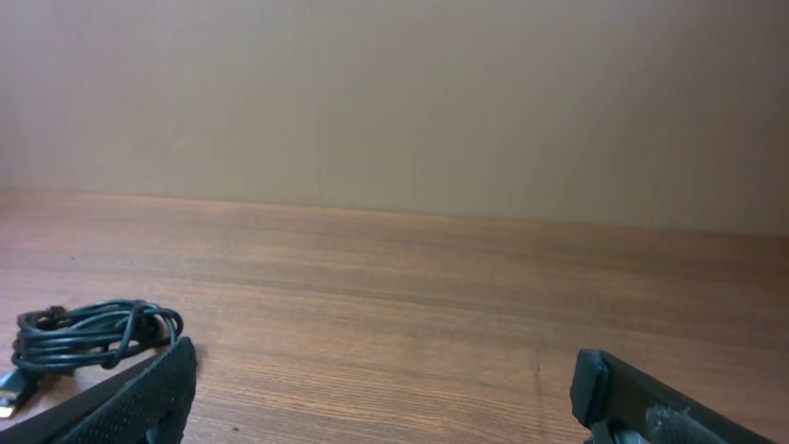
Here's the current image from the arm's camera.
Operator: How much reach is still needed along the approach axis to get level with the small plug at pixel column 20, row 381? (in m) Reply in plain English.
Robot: Ignoring sideways offset, the small plug at pixel column 20, row 381 is ahead of the fingertips along the tool axis by 0.156 m.
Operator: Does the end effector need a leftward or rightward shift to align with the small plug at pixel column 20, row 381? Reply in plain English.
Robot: To line up with the small plug at pixel column 20, row 381, the gripper must shift left.
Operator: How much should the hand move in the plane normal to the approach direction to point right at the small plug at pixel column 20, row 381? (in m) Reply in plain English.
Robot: In the gripper frame, pointing the fingers straight at the small plug at pixel column 20, row 381 calls for a shift of 0.291 m left and 0.172 m down.
